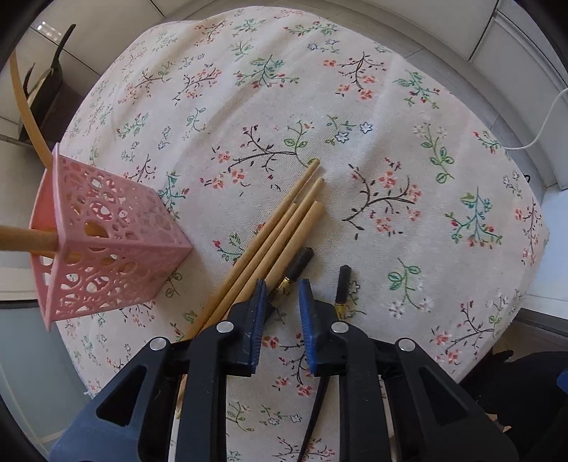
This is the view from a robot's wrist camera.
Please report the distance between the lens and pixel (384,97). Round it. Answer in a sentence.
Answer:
I'd say 13 cm.
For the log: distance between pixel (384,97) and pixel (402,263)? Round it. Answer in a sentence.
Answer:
My estimate is 12 cm.
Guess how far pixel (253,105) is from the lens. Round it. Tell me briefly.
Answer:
Roughly 15 cm.
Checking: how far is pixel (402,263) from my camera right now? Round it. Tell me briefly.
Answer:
Estimated at 12 cm.
